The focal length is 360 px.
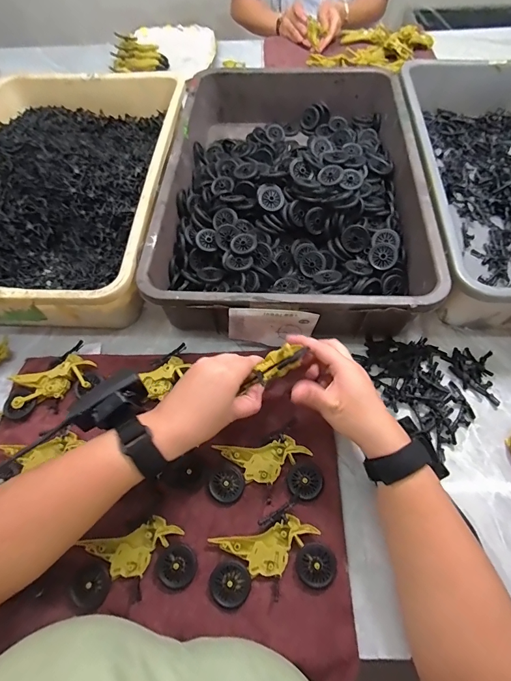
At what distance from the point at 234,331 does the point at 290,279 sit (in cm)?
12.2

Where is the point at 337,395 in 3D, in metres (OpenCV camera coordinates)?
(0.079, 0.053, 0.352)

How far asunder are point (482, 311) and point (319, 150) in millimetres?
338

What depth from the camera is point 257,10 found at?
1.009 meters

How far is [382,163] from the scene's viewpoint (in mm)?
577

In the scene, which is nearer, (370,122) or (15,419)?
(15,419)

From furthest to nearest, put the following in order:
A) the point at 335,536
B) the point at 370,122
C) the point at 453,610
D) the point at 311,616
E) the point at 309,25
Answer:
the point at 309,25
the point at 370,122
the point at 335,536
the point at 311,616
the point at 453,610

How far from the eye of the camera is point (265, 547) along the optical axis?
0.366m

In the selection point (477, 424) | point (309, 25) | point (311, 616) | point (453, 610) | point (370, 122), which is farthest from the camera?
point (309, 25)

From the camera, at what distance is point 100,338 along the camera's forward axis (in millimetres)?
503

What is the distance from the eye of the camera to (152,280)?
0.450 meters

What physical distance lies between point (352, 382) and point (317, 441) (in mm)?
104

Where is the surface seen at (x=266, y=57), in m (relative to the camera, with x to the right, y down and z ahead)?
(0.028, -0.702, 0.894)

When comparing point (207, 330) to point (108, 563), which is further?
point (207, 330)

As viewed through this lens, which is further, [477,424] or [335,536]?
[477,424]

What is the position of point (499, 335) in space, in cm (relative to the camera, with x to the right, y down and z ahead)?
(32.3, -0.6, 48.3)

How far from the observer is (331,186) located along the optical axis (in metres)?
0.528

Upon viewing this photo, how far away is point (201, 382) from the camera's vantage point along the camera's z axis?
0.340 metres

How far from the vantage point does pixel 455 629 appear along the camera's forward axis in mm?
292

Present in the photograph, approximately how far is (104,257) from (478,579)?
1.931 feet

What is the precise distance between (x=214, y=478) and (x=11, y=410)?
26.5cm

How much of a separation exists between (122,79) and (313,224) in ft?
1.557

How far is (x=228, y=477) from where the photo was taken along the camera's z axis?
39.9 cm
